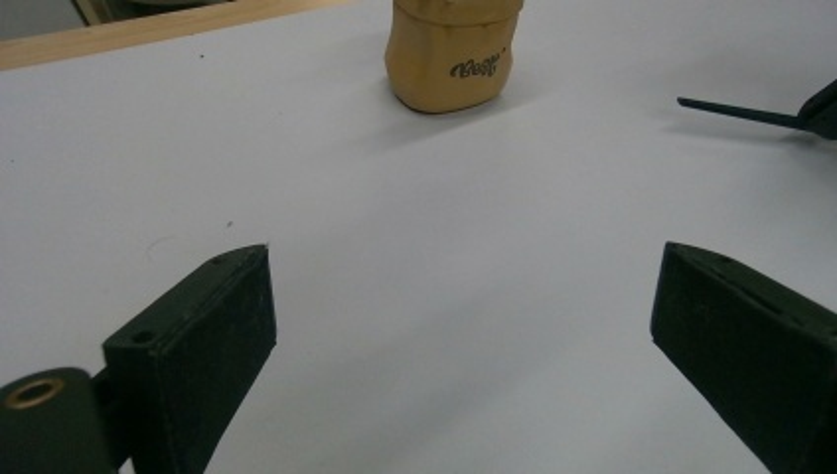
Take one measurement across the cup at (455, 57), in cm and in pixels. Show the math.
Actual size ≈ 8.1 cm
Opposite edges: (385, 57), (512, 57)
Apparent size = 512 - 385 = 127 px
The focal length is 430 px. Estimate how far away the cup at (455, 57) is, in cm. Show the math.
Distance from the camera = focal length * actual size / apparent size = 430 * 8.1 / 127 = 27.4 cm
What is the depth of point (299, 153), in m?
0.255
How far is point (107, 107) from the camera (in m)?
0.275
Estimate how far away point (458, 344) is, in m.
0.183
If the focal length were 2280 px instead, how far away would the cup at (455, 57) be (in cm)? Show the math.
Distance from the camera = focal length * actual size / apparent size = 2280 * 8.1 / 127 = 145.4 cm
